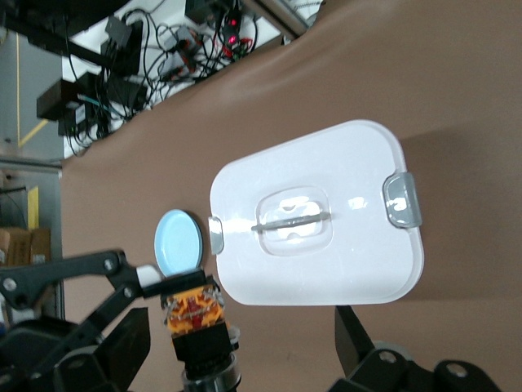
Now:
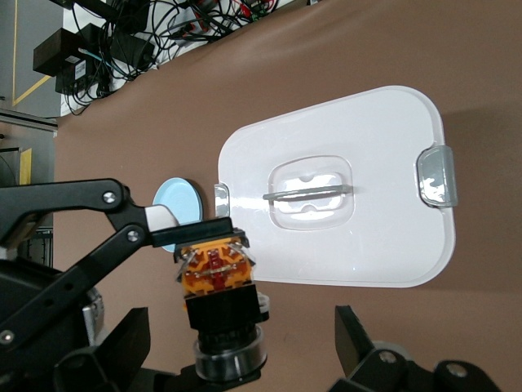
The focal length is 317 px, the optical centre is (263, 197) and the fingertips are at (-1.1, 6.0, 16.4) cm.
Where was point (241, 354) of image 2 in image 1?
[218, 377]
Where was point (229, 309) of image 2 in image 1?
[206, 343]
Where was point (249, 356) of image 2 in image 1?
[225, 379]
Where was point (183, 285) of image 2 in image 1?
[169, 327]
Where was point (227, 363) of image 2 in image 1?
[207, 386]
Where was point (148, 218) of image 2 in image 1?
[139, 277]
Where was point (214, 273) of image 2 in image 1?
[192, 315]
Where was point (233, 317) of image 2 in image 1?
[209, 349]
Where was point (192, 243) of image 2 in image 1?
[174, 293]
